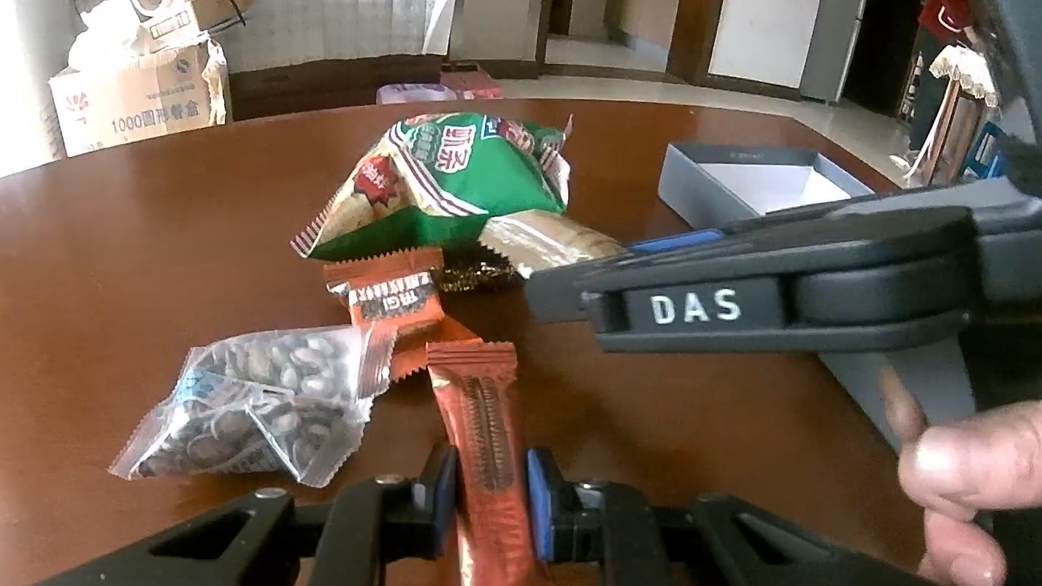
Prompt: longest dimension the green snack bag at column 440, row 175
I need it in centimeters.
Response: 11.3 cm or so.

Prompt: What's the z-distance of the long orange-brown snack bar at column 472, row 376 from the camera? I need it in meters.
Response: I'd estimate 0.147 m.

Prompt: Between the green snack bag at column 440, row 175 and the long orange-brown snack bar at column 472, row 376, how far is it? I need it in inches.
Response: The distance is about 5.2 in.

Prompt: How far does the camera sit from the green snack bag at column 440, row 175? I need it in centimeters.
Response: Roughly 24.6 cm.

